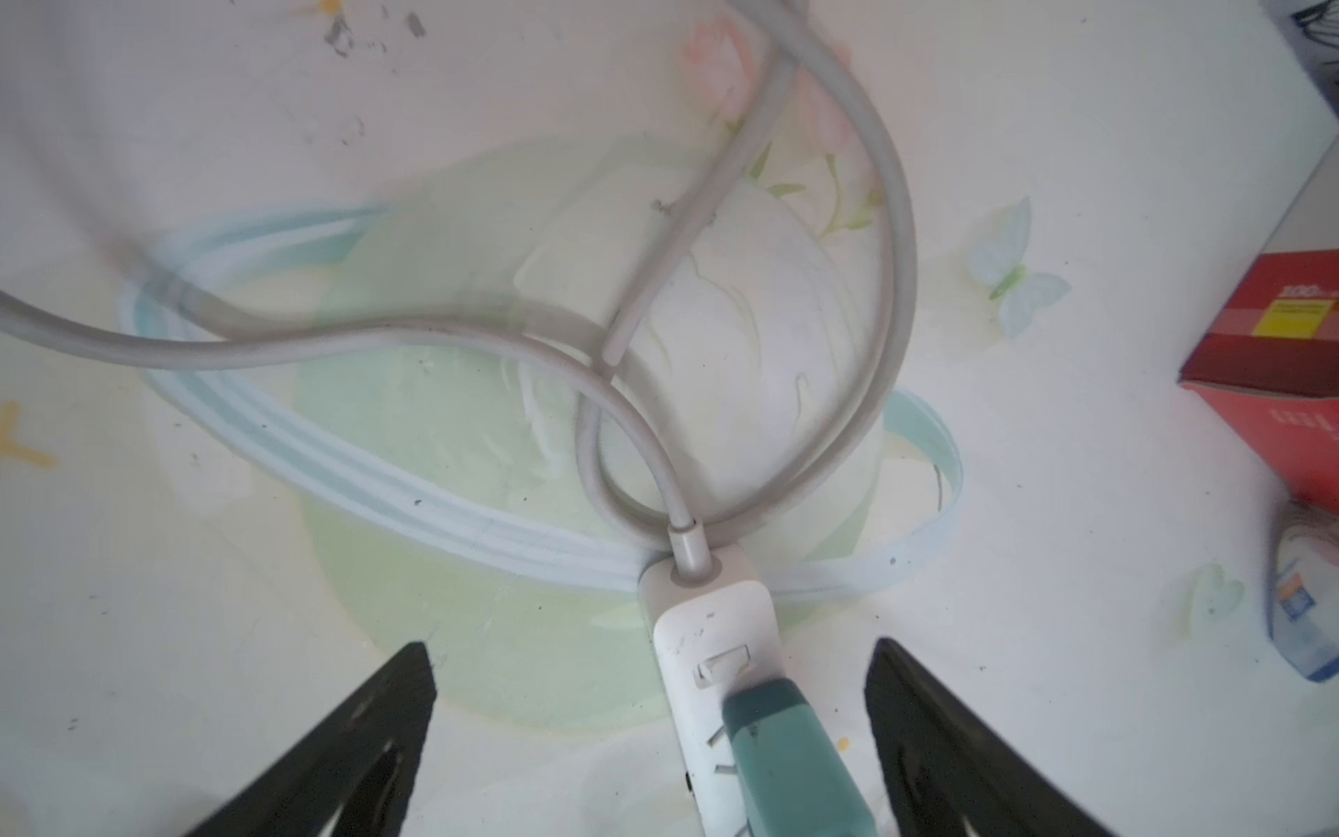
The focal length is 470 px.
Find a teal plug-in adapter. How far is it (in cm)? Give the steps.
Position in the image: (784, 759)
Opposite edges: (738, 779), (839, 754)
Span in pixels = √((839 − 738)² + (779 − 754)²) = 104 px
Actual span ≈ 2.9 cm
Depth = focal length × actual span / span in pixels = 470 × 2.9 / 104 = 13.1 cm
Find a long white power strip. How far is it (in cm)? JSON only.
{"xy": [676, 637], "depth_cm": 14.7}
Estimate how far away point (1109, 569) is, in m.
0.212
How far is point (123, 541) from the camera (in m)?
0.137
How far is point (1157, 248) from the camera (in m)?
0.185
